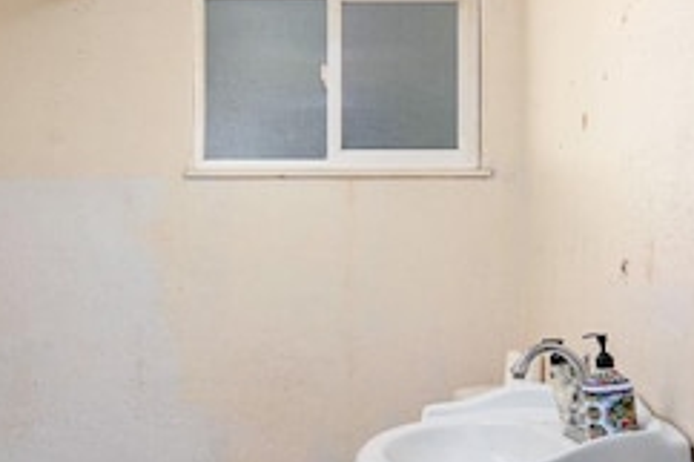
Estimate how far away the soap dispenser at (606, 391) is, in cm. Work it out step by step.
Opposite edges: (596, 333), (613, 434)
Actual span ≈ 17.9 cm
Apparent span = √((613 − 596)² + (434 − 333)²) = 102 px
Focal length ≈ 800 px
Distance = focal length × actual span / apparent span = 800 × 17.9 / 102 = 140.4 cm
